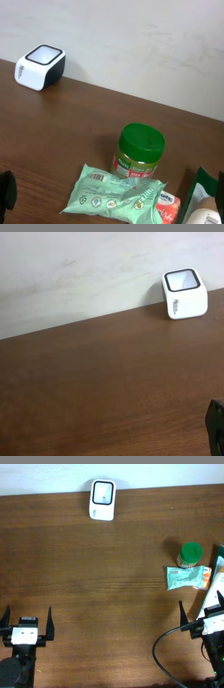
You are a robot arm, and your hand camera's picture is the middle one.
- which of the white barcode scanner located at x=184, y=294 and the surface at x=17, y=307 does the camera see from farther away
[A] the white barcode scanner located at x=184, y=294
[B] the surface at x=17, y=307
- [B] the surface at x=17, y=307
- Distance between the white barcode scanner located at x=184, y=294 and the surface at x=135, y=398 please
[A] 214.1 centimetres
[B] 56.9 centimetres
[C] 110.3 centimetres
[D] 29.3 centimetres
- [D] 29.3 centimetres
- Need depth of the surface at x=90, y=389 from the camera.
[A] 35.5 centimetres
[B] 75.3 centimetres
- [A] 35.5 centimetres
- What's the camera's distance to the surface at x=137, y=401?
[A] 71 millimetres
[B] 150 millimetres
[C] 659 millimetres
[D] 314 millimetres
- [D] 314 millimetres
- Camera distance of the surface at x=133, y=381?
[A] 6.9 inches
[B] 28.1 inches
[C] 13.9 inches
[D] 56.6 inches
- [C] 13.9 inches
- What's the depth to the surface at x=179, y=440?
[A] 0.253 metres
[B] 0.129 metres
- [A] 0.253 metres
